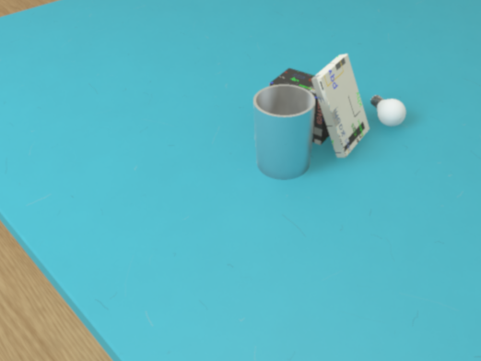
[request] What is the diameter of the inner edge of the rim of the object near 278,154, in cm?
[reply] 5.5cm
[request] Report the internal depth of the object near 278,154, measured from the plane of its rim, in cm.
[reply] 7.0cm
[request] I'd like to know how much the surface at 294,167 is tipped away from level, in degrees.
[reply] 87°
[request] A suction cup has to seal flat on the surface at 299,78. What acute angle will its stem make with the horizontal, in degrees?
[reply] 90°
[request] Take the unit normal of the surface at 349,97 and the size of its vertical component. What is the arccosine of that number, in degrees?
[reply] 67°
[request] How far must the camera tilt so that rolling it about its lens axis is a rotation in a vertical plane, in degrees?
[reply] 41°
